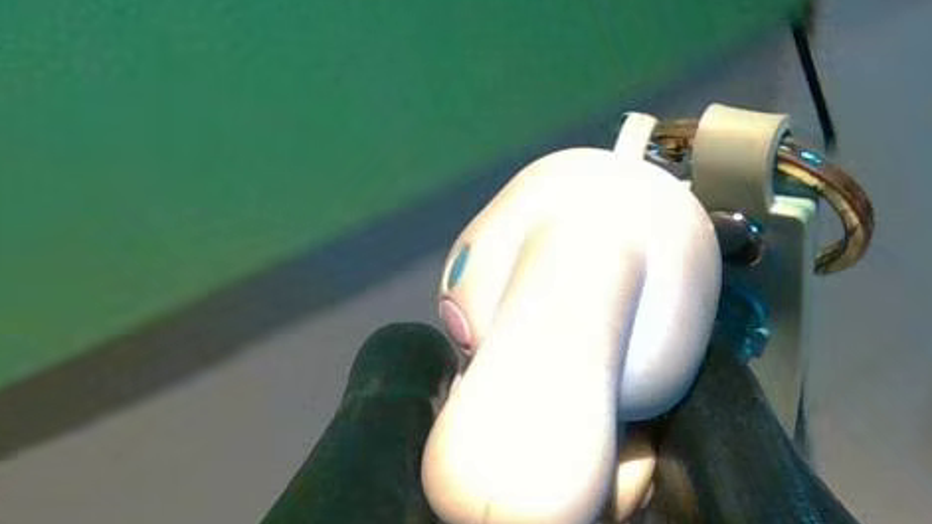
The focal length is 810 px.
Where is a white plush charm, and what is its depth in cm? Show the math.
Position in the image: (582, 281)
Edges: (439, 295), (699, 364)
Size in pixels = √((699 − 439)² + (364 − 295)²) = 269 px
Actual size ≈ 2.6 cm
Depth = focal length × actual size ÷ size in pixels = 810 × 2.6 ÷ 269 = 7.8 cm
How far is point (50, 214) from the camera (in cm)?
34.8
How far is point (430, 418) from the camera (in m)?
0.081
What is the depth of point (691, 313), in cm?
7.6
